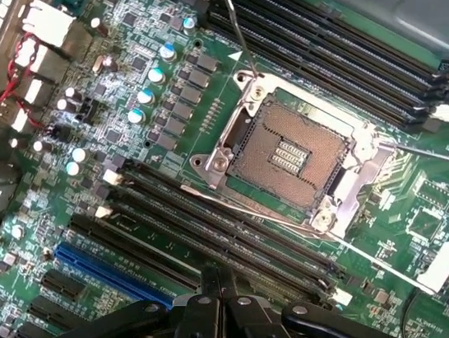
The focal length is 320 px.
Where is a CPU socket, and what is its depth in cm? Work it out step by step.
Pixel: (295, 147)
Edge pixels: (228, 123), (359, 192)
Apparent span = √((359 − 228)² + (192 − 123)²) = 148 px
Real span ≈ 8.4 cm
Depth = focal length × real span ÷ apparent span = 320 × 8.4 ÷ 148 = 18.2 cm
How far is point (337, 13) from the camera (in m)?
0.184
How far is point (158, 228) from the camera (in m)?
0.194
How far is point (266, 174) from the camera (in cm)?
19.4
